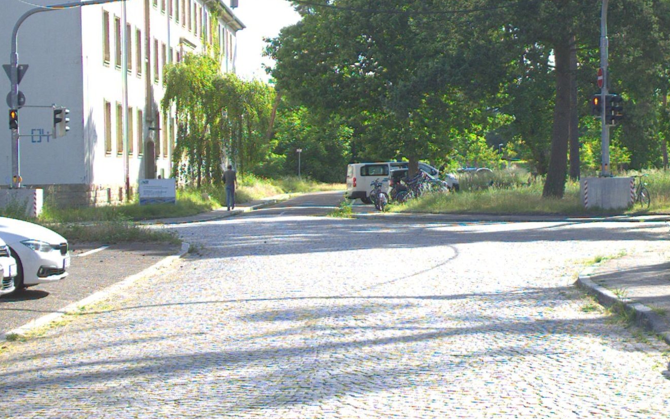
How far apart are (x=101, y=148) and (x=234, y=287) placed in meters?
40.7

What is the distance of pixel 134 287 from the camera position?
78.7 ft

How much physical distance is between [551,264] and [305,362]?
45.5 feet

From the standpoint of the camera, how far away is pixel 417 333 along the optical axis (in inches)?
623

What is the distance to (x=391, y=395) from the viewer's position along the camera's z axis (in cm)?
1156

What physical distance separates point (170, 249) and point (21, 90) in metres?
31.8

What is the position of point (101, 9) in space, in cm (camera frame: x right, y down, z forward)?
(-842, -716, 6329)

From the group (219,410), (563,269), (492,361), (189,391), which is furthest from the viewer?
(563,269)

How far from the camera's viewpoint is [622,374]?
12.9 m

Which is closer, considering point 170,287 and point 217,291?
point 217,291

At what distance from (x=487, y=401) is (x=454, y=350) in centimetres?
315

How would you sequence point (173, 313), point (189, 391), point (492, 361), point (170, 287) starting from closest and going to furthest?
point (189, 391) < point (492, 361) < point (173, 313) < point (170, 287)

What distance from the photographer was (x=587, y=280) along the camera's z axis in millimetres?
23751

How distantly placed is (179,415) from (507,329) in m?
6.07

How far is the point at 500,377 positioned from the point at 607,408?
5.81ft

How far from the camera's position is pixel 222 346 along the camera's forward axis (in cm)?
1499

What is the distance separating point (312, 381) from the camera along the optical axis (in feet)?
41.0

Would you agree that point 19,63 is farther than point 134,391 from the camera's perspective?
Yes

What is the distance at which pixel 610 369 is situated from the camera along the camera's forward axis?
1315 centimetres

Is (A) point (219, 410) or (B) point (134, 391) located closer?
(A) point (219, 410)

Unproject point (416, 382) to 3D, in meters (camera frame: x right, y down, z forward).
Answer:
(0.57, 1.20, 12.24)

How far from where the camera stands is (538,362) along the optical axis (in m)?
13.5

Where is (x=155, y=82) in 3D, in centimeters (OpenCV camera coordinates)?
(-787, -551, 7654)
